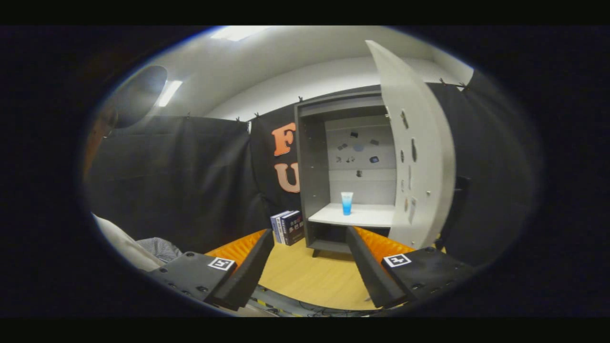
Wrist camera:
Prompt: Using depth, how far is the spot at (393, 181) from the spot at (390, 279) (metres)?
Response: Approx. 0.795 m

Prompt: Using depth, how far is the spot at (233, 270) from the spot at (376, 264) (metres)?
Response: Approx. 0.089 m

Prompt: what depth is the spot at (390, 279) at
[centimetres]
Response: Approx. 5.8 cm

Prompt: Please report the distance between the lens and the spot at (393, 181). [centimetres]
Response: Approx. 74.1 cm

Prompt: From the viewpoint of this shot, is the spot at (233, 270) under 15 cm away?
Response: Yes

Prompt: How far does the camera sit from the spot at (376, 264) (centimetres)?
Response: Approx. 7.8 cm

